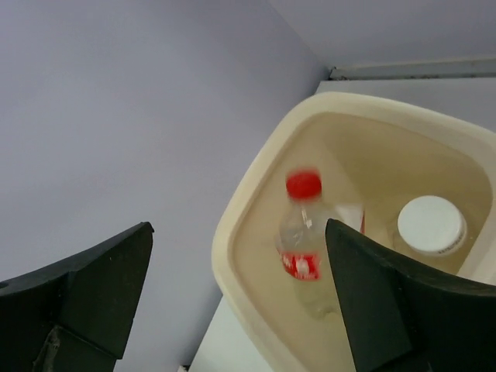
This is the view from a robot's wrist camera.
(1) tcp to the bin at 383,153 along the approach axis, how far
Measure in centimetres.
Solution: 13.2 cm
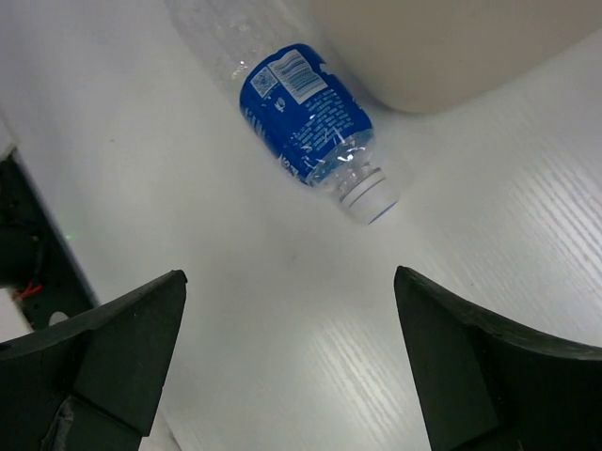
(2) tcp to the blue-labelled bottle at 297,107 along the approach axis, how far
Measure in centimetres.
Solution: 11.0 cm
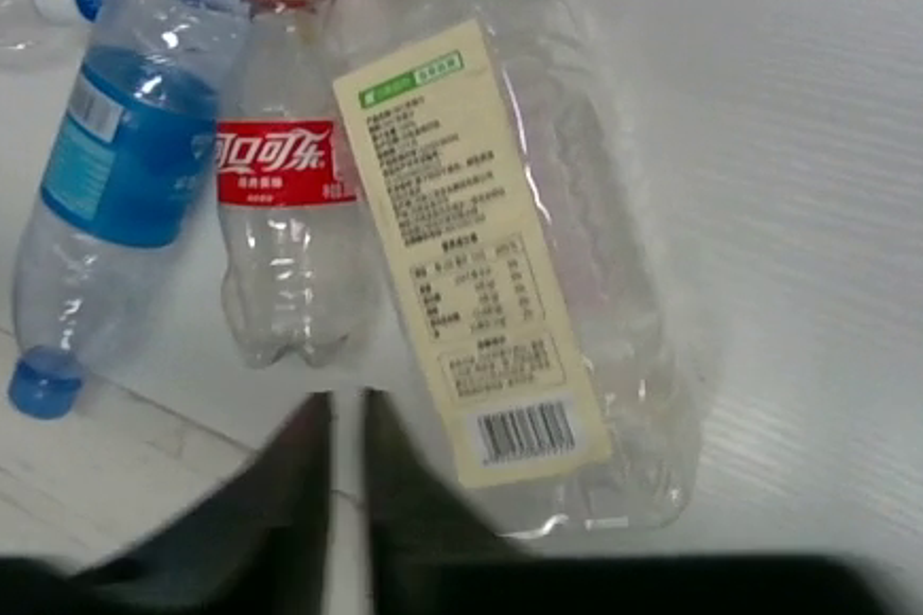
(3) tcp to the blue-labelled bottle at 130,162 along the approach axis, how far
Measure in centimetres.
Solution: 17.7 cm
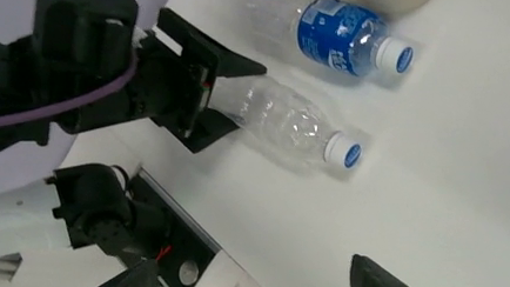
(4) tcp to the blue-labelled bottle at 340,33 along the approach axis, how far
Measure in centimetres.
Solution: 32.8 cm
